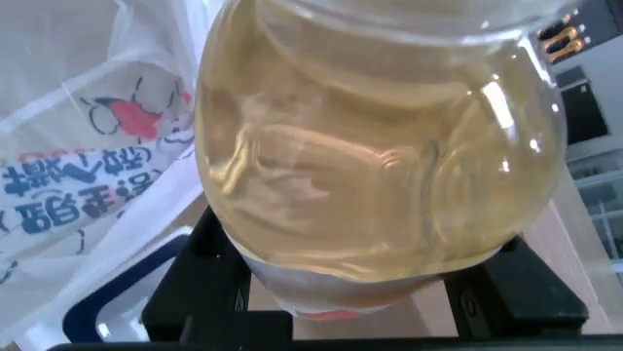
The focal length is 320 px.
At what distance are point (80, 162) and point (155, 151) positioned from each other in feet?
0.196

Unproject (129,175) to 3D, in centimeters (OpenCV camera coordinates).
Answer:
(-16.0, 0.1, 28.1)

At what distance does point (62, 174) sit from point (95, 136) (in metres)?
0.045

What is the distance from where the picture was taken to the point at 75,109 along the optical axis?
272 mm

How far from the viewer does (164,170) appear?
0.967 ft

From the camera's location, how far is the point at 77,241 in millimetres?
212

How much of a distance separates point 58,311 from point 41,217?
82 millimetres

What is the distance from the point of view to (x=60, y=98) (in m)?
0.267

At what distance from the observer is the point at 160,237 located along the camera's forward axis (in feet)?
0.797

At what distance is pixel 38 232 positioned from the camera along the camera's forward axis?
0.226 m

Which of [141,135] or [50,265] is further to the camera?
[141,135]

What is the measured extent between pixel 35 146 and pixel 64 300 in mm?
129

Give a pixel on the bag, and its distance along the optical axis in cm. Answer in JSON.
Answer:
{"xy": [88, 167], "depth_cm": 26.1}

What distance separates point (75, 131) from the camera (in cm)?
26.6

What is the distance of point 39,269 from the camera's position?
18.6 cm

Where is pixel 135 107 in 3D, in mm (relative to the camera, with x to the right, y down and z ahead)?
(-169, -64, 308)

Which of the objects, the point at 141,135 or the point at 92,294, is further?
the point at 141,135

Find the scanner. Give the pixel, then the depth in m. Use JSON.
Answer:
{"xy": [111, 307], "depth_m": 0.206}

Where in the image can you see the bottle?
(379,167)
